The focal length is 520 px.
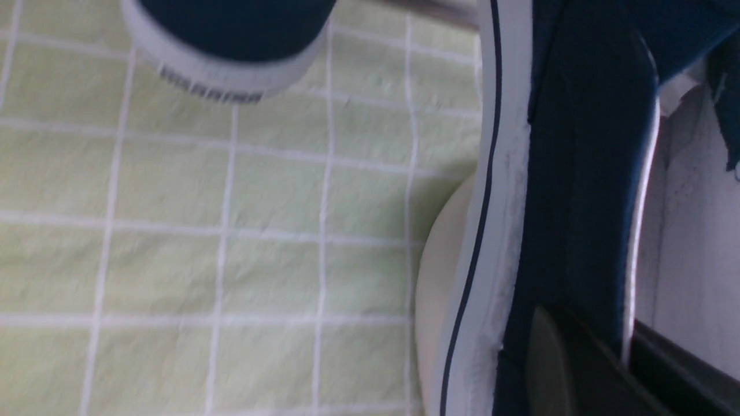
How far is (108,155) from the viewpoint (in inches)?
9.13

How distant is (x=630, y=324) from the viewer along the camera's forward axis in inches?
3.76

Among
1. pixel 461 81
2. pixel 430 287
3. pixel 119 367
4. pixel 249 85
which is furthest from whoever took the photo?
pixel 461 81

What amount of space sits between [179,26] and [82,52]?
112mm

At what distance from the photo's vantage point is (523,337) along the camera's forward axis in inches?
4.45

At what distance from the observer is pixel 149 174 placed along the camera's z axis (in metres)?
0.24

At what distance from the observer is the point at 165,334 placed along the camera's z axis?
0.23m

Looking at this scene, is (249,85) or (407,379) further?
(407,379)

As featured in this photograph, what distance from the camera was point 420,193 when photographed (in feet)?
0.95

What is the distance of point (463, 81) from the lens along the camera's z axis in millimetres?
321

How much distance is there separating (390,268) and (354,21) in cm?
14.3

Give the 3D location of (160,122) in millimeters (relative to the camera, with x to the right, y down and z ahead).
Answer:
(-99, -43, 244)

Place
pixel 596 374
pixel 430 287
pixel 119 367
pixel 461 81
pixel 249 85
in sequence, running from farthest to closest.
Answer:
pixel 461 81, pixel 430 287, pixel 119 367, pixel 249 85, pixel 596 374

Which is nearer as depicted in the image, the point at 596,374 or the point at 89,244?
the point at 596,374

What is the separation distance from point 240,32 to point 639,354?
0.435 ft

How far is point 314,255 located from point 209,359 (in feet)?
0.22

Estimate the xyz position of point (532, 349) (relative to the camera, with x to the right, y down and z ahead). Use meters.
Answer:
(0.035, 0.030, 0.115)

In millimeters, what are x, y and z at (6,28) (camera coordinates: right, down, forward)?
(-160, -81, 227)

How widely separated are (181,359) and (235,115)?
117 millimetres

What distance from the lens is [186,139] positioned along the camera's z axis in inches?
9.70

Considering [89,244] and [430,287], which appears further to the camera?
[430,287]

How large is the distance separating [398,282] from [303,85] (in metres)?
0.12

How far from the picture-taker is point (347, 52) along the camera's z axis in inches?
11.52
